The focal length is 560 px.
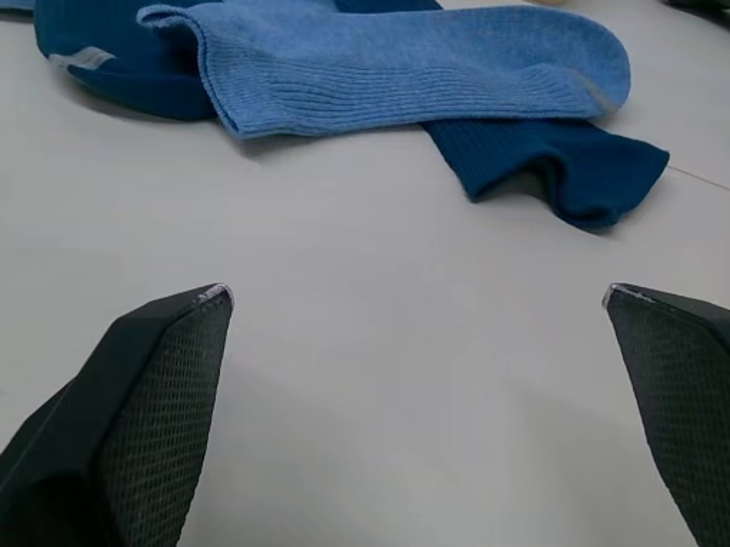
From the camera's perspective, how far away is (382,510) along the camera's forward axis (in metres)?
0.112

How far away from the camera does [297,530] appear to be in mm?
103

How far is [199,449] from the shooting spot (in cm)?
8.6

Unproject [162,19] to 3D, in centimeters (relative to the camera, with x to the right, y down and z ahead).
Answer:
(-6.9, -8.7, 18.6)

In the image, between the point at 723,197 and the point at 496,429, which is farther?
the point at 723,197

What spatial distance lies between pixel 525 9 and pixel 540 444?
0.777ft

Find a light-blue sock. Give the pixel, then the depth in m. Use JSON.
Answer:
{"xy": [390, 66], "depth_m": 0.241}

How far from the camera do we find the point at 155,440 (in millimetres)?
69

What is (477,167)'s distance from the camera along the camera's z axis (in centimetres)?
20.1

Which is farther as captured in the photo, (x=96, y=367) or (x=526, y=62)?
(x=526, y=62)

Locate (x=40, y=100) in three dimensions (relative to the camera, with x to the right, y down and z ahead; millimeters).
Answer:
(-111, -59, 187)

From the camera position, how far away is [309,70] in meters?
0.224

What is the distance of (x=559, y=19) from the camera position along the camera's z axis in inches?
10.93

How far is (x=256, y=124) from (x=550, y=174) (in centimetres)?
10.5

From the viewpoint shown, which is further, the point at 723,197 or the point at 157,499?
the point at 723,197

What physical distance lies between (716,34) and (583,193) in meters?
0.351

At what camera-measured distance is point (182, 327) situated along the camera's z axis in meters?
0.078

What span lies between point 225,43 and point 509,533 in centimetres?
17.7
